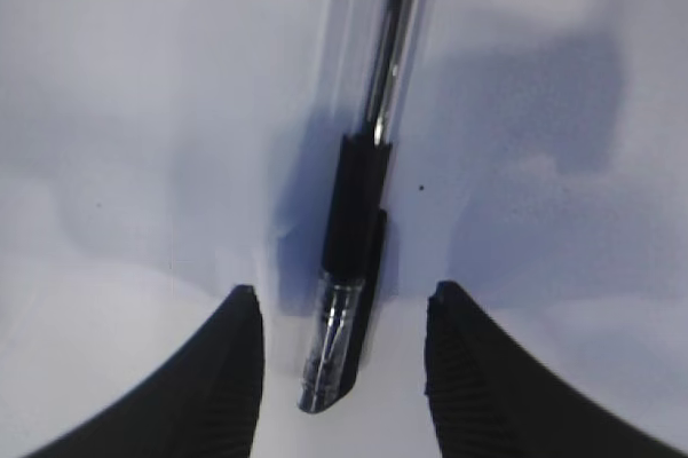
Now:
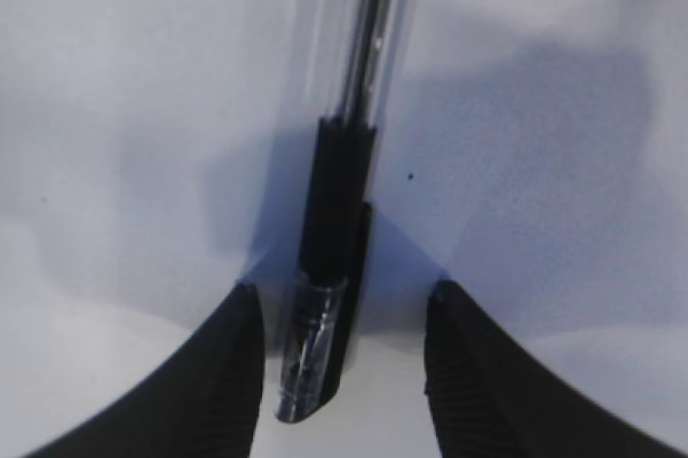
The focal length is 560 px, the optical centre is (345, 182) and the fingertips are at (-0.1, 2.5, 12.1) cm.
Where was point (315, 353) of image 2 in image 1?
[335, 347]
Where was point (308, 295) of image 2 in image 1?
[330, 293]
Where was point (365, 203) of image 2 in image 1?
[382, 210]
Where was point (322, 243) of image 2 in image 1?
[343, 245]
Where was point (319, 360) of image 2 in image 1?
[339, 354]
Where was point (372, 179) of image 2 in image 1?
[388, 188]
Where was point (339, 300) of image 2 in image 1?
[357, 298]
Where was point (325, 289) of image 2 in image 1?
[345, 287]
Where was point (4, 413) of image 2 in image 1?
[47, 392]
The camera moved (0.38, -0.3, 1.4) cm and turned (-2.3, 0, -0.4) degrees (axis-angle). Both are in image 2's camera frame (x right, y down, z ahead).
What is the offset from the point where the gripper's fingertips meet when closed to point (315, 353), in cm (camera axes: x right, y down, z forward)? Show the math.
Same point in image 1: (335, 347)
Lens distortion: small
Without the rotation = (335, 347) rotated by (2.3, 0, 0.4) degrees = (334, 323)
Shift in y = 323 − 353 = -30 px
Pixels from centre = 323 − 182 = 141 px
Depth = (focal length × move down − pixels from centre × move ahead) / shift = (560 × (-0.3) − 141 × 1.4) / (-30) = (-168 − 197.4) / (-30) = -365.4 / (-30) = 12.2 cm
Right of the camera = (x − centre x) × depth / focal length = (315 − 345) × 12.2 / 560 = -0.7 cm
Down from the camera = (y − centre y) × depth / focal length = (353 − 182) × 12.2 / 560 = 3.7 cm
From the fingertips = (right, down, depth) − fingertips = (-0.7, 3.7, 12.2) − (-0.1, 2.5, 12.1) = (-0.6, 1.2, 0.1) cm
Would closing now pinch that exact spot? maybe
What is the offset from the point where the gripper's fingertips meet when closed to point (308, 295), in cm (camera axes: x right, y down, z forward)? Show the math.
Same point in image 1: (330, 293)
Lens distortion: small
Without the rotation = (330, 293) rotated by (2.3, 0, 0.4) degrees = (329, 270)
Shift in y = 270 − 295 = -25 px
Pixels from centre = 270 − 182 = 88 px
Depth = (focal length × move down − pixels from centre × move ahead) / shift = (560 × (-0.3) − 88 × 1.4) / (-25) = (-168 − 123.2) / (-25) = -291.2 / (-25) = 11.6 cm
Right of the camera = (x − centre x) × depth / focal length = (308 − 345) × 11.6 / 560 = -0.8 cm
Down from the camera = (y − centre y) × depth / focal length = (295 − 182) × 11.6 / 560 = 2.3 cm
From the fingertips = (right, down, depth) − fingertips = (-0.8, 2.3, 11.6) − (-0.1, 2.5, 12.1) = (-0.7, -0.2, -0.5) cm
Would closing now pinch that exact spot? yes
